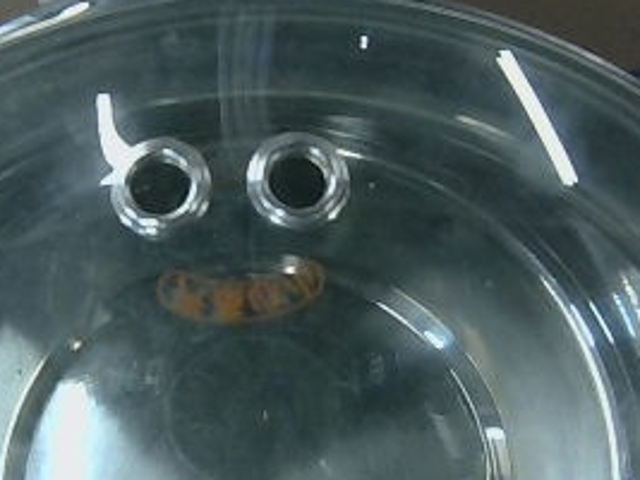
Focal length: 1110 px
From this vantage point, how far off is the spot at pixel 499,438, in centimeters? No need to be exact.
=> 25 cm
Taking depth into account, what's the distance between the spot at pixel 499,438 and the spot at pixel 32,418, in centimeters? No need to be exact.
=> 10 cm
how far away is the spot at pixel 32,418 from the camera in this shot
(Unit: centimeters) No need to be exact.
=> 24 cm
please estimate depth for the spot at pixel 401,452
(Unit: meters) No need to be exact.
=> 0.25 m
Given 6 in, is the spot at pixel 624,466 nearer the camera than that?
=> No
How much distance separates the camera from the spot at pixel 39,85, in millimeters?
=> 191 mm
